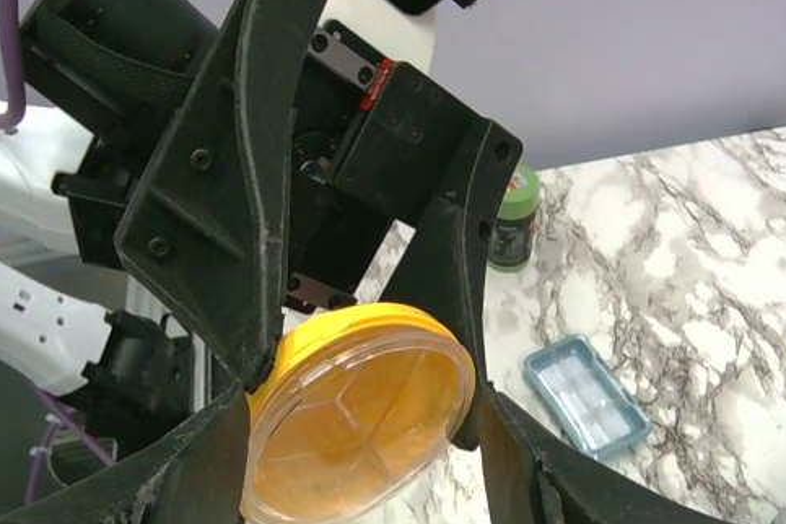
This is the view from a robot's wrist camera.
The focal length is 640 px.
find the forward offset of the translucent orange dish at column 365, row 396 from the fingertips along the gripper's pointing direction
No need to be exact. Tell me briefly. Approximately 16mm.
